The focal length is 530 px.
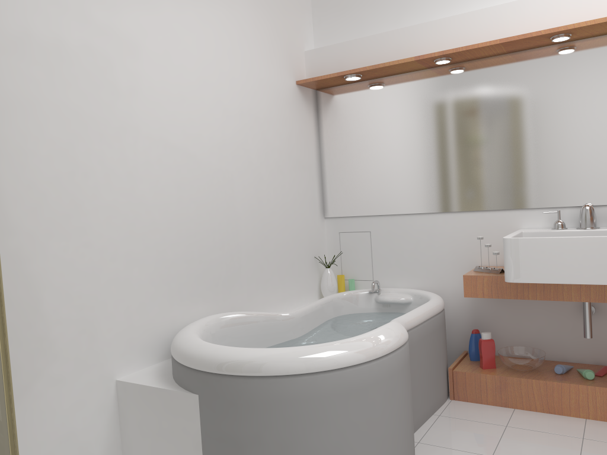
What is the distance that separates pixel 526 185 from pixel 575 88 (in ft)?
1.86

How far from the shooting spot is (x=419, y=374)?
263cm

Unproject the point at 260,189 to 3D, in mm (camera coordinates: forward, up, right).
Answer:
(3046, 222, -249)

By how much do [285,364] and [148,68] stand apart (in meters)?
1.45

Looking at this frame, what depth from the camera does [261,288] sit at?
9.93ft

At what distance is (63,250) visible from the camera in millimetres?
1967

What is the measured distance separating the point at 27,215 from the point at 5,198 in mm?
98

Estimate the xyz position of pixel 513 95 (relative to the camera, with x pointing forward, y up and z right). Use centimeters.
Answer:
(299, 75, 119)

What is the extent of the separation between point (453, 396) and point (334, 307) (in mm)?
850

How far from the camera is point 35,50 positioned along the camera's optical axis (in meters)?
1.89

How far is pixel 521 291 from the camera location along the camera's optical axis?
8.91 feet

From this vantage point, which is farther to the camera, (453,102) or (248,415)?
(453,102)

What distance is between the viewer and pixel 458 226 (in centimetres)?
321

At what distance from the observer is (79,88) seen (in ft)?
6.71

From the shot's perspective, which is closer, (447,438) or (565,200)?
(447,438)

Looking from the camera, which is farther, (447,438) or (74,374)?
(447,438)

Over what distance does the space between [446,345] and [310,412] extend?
4.73 feet

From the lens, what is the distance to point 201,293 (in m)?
2.60

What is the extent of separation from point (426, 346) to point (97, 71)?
6.60 feet

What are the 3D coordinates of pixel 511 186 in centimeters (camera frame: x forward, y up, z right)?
(303, 23, 120)

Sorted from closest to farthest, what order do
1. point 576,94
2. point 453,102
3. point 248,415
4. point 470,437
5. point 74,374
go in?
point 248,415, point 74,374, point 470,437, point 576,94, point 453,102

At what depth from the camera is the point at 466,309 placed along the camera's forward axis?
3225 millimetres

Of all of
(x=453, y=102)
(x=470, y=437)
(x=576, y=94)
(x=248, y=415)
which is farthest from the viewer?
(x=453, y=102)
